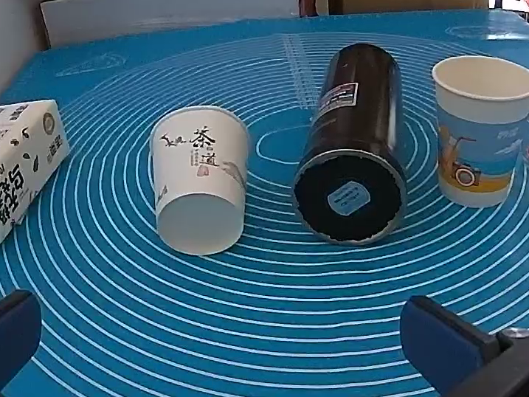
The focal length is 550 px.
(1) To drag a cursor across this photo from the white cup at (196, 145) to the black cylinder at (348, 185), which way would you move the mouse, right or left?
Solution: right
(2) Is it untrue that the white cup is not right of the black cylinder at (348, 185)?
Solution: no
